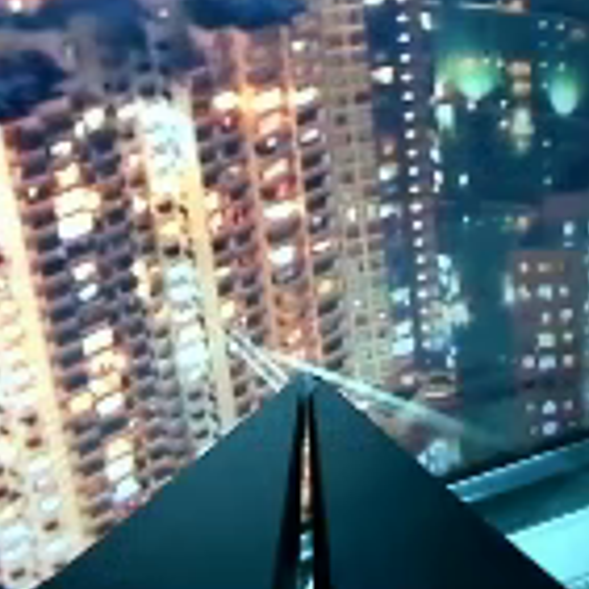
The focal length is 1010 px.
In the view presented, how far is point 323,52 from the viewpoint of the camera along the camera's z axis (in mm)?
361

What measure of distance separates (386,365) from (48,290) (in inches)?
5.56

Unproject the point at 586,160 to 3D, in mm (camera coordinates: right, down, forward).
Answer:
(122, -56, 418)

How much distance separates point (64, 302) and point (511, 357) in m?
0.194

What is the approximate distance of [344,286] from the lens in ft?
1.290

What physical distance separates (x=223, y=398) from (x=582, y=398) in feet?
0.568

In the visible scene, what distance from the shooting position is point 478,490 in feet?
1.472

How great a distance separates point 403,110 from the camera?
0.379 metres

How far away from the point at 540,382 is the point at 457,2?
0.172m

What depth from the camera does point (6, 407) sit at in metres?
0.357

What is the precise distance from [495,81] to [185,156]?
0.127m

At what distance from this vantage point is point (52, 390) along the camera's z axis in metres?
0.361

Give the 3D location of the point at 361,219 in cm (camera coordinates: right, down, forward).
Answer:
(2.6, -2.9, 38.7)

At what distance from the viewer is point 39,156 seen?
1.100 feet

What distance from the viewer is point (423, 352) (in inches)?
16.41

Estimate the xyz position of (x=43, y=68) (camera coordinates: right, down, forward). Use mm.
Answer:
(-82, -74, 328)

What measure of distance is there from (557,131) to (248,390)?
0.164m

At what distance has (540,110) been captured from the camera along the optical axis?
402mm
